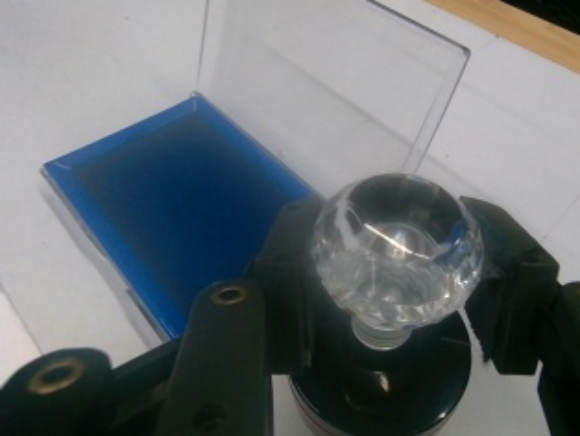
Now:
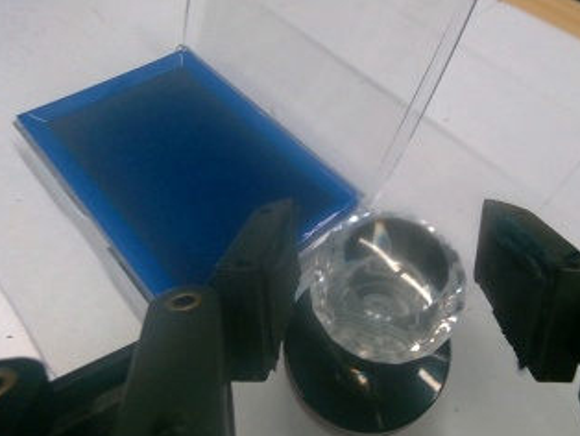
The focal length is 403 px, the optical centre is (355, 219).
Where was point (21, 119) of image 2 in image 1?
[47, 167]
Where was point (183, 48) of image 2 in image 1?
[196, 95]
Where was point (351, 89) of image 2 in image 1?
[356, 128]
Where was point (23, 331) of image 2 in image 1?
hidden
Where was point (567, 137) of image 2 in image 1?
[566, 170]
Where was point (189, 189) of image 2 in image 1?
[202, 232]
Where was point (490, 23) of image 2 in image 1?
[488, 59]
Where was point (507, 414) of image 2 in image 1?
out of view
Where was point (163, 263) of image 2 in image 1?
[178, 305]
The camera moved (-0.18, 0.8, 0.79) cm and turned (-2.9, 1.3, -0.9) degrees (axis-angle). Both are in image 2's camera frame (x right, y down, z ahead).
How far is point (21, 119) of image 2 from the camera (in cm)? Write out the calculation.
Match in image 1: (47, 167)
Lens distortion: small
With the camera's turn undone = (47, 167) rotated by (2.9, -1.3, 0.9) degrees = (31, 140)
Shift in y = 140 - 119 = 21 px
Pixels from centre = 140 - 219 = -79 px
Depth = (focal length × move down - pixels from centre × move ahead) / shift = (403 × 0.8 - (-79) × 0.79) / 21 = (322.4 - (-62.41)) / 21 = 384.81 / 21 = 18.3 cm
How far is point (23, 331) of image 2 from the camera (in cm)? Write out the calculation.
Match in image 1: hidden, so can't triangulate
Estimated depth ≈ 13.9 cm
